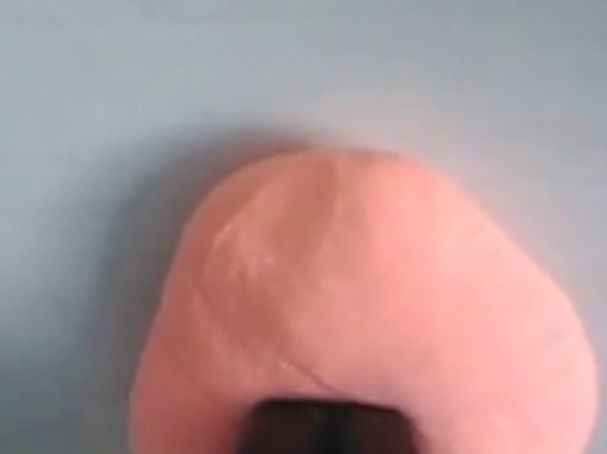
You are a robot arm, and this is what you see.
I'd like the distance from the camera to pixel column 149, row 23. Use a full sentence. In camera coordinates, pixel column 149, row 23 has a depth of 11.4 cm.
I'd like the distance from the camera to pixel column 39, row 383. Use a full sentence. In camera coordinates, pixel column 39, row 383 has a depth of 13.5 cm.
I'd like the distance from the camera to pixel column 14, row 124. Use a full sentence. In camera coordinates, pixel column 14, row 124 has a depth of 12.0 cm.
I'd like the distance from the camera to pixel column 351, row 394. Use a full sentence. In camera coordinates, pixel column 351, row 394 has a depth of 11.3 cm.
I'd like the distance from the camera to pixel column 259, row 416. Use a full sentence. In camera coordinates, pixel column 259, row 416 has a depth of 11.0 cm.
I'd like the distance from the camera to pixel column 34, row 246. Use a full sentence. In camera coordinates, pixel column 34, row 246 has a depth of 12.6 cm.
